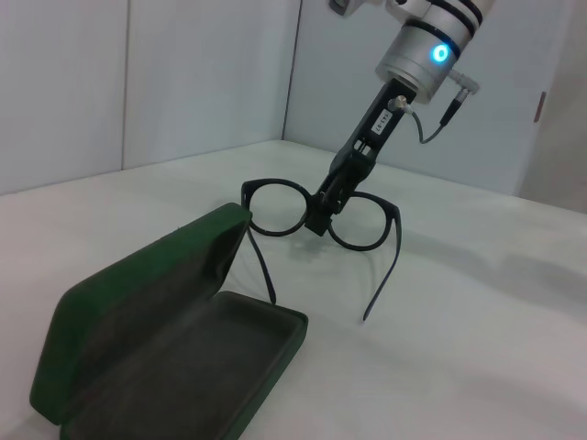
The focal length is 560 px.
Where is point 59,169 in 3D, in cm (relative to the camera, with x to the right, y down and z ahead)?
(-22.6, -5.3, 55.8)

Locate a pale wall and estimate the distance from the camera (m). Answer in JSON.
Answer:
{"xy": [203, 82], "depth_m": 0.719}

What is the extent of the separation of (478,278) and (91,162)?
1.327ft

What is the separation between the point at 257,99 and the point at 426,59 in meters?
0.460

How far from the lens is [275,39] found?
0.843 m

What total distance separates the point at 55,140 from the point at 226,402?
0.366m

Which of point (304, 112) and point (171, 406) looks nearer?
point (171, 406)

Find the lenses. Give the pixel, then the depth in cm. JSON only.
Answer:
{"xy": [367, 223], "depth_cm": 60.5}

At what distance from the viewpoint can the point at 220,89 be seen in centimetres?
75.7

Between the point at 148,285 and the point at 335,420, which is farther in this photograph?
the point at 335,420

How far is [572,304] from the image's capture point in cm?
47.9

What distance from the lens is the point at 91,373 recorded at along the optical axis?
0.840ft

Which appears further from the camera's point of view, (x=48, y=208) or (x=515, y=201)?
(x=515, y=201)

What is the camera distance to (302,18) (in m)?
0.883

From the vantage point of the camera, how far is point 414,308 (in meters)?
0.429

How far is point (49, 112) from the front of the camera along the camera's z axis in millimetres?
526

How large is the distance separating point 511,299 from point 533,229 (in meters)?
0.234

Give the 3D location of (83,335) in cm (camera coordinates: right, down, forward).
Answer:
(-8.0, 4.4, 22.0)

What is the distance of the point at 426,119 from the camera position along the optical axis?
2.773 ft
